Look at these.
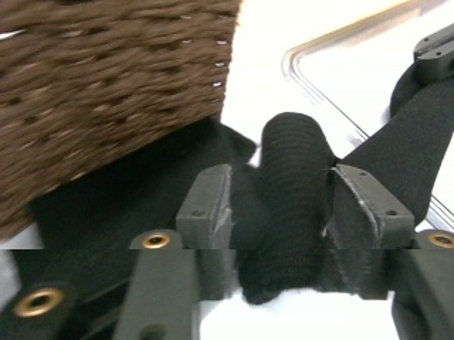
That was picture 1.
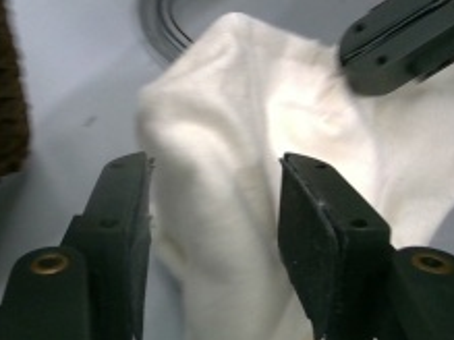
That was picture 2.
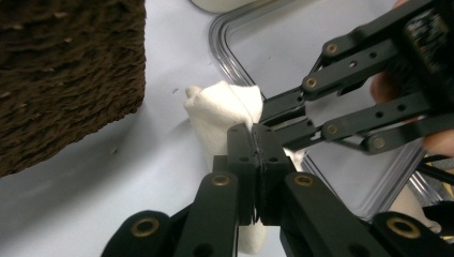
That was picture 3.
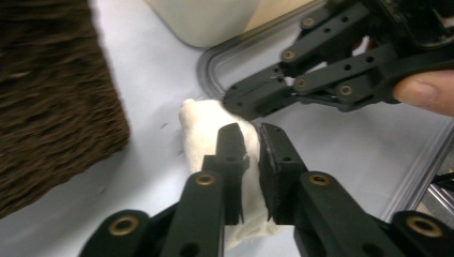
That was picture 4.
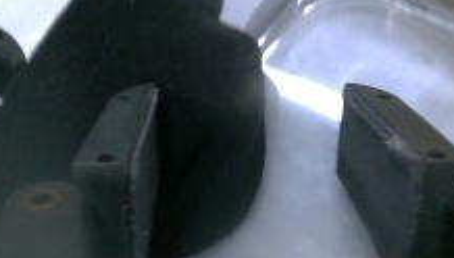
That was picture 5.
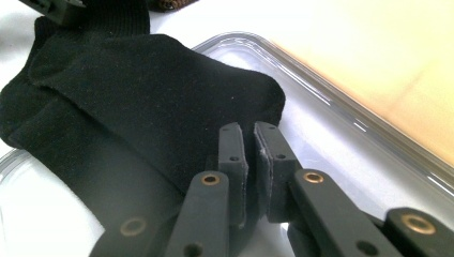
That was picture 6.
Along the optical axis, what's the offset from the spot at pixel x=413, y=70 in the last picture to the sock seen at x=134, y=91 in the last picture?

53mm.

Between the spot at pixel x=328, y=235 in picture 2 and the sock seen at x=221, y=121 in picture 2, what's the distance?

45mm.

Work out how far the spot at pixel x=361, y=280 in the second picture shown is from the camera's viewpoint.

75mm.

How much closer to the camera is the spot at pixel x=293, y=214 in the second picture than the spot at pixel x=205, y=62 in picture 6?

68mm.

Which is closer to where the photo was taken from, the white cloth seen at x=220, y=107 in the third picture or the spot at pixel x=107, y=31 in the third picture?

The spot at pixel x=107, y=31 in the third picture.

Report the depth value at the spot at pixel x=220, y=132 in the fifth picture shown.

98mm.

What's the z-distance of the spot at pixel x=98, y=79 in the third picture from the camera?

91mm.

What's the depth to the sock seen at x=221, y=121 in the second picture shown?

111mm.

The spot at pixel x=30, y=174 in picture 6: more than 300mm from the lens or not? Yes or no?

No.

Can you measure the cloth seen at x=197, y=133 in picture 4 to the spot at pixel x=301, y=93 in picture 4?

57mm.

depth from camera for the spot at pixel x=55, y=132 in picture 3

103mm.

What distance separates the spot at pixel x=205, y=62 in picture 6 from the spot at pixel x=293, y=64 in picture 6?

61mm.

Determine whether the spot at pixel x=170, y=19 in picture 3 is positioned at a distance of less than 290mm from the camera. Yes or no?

Yes.

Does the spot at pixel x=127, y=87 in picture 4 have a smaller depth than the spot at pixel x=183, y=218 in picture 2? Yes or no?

No.

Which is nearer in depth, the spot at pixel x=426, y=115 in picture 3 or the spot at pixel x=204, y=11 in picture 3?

The spot at pixel x=426, y=115 in picture 3.

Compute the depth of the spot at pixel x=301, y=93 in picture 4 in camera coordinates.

119mm.

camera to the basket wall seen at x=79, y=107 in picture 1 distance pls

109mm.

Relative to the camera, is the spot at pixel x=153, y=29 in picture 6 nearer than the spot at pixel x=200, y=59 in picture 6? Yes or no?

No.

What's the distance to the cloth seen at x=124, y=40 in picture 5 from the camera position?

101mm.

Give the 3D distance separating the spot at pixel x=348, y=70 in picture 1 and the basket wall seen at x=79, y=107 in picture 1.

195mm.

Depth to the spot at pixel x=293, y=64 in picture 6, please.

157mm.

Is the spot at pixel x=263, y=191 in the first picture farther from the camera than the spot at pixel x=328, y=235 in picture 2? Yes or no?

Yes.

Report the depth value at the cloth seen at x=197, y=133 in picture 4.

119mm.

